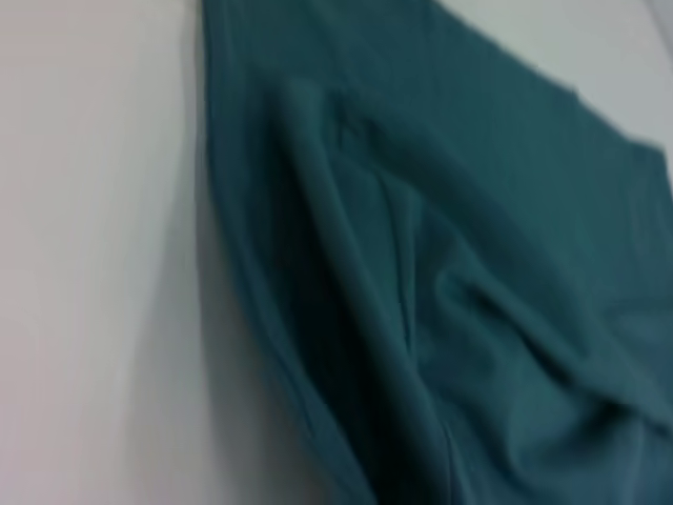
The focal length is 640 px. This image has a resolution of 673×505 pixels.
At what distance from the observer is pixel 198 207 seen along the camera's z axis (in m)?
0.249

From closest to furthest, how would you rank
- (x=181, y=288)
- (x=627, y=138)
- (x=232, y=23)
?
(x=181, y=288) → (x=232, y=23) → (x=627, y=138)

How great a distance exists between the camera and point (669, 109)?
784mm

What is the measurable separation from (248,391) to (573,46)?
56.3 cm

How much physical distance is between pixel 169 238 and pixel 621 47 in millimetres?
705

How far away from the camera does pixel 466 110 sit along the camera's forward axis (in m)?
0.437

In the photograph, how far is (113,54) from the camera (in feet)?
0.836

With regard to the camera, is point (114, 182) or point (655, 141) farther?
point (655, 141)

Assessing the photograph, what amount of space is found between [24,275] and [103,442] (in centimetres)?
5.6

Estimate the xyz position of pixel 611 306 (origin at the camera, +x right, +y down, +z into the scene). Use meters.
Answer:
(0.196, 0.035, 0.450)

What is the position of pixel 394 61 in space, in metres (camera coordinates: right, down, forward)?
(0.040, -0.121, 0.399)

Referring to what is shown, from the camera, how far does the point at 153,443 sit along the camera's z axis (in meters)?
0.200

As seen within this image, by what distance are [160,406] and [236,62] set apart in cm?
16.7

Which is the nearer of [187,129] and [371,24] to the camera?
[187,129]

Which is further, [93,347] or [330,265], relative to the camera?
[330,265]

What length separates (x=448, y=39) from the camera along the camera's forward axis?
46.1cm

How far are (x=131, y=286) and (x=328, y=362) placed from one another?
0.084m

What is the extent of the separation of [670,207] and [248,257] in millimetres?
516

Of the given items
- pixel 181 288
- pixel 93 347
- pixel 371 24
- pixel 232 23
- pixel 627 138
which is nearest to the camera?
pixel 93 347

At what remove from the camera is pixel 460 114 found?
1.404 ft

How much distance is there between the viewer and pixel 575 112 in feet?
1.844

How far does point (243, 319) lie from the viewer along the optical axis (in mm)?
241

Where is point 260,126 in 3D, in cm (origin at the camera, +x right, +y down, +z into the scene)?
(-3.1, -5.9, 28.9)
